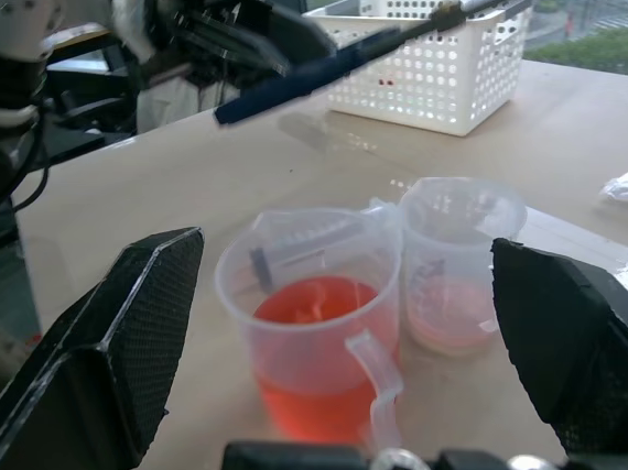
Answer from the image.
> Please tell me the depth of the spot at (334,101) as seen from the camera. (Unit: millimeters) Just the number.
618
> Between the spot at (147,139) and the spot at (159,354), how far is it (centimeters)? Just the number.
65.0
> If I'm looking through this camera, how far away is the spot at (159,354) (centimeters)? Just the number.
7.5
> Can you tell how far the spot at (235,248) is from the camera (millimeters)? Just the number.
242
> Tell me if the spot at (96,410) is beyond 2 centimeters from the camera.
Yes
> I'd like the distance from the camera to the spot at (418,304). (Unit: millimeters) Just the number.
275
